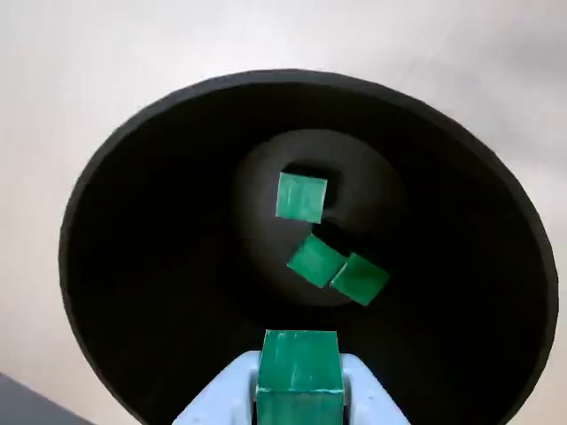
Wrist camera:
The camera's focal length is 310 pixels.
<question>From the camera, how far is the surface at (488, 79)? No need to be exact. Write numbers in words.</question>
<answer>one hundred twenty-eight millimetres</answer>
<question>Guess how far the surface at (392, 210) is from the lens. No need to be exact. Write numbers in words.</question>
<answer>one hundred sixty millimetres</answer>
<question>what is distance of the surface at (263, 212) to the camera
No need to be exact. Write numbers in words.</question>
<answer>one hundred seventy-two millimetres</answer>
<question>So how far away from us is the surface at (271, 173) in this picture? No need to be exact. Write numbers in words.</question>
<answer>one hundred sixty-two millimetres</answer>
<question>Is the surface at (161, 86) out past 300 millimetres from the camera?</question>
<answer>no</answer>
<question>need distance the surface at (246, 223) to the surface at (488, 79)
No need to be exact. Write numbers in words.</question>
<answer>one hundred twenty-eight millimetres</answer>
